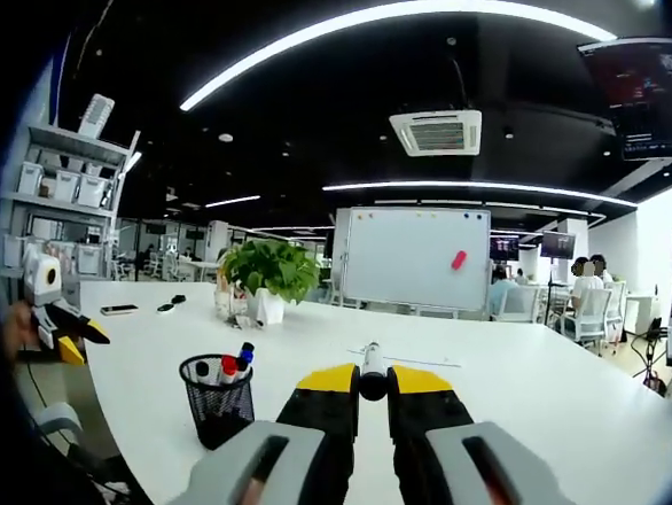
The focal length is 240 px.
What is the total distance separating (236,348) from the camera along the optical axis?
1.768 ft

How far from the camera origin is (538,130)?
1.815 m

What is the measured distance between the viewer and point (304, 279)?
0.839 metres

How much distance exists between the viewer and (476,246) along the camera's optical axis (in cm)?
121.4

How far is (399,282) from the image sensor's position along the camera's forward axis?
4.648ft

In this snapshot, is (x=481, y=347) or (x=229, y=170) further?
(x=229, y=170)

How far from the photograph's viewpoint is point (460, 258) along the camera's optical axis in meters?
1.254

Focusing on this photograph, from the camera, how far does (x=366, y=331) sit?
2.673 ft

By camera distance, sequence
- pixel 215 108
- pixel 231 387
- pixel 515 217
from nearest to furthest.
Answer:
1. pixel 231 387
2. pixel 215 108
3. pixel 515 217

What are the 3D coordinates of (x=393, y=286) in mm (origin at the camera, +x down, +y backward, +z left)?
(206, -1430, -350)

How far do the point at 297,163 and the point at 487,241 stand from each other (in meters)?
3.405

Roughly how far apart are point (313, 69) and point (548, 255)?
11.704 feet

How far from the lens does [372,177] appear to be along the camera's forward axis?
13.635 feet

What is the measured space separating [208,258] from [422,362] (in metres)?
5.675

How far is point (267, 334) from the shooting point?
68.7 centimetres

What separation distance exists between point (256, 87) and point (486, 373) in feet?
9.569

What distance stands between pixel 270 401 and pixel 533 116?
311.2 centimetres

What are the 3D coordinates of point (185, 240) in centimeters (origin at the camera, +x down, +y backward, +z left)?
(-32.1, -530.9, 387.5)

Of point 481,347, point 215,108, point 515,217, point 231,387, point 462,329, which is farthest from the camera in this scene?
point 515,217

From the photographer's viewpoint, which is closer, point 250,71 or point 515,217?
point 250,71

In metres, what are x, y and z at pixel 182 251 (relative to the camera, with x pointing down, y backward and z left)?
(-0.035, -5.233, 3.894)

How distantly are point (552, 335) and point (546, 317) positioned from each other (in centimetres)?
271.1
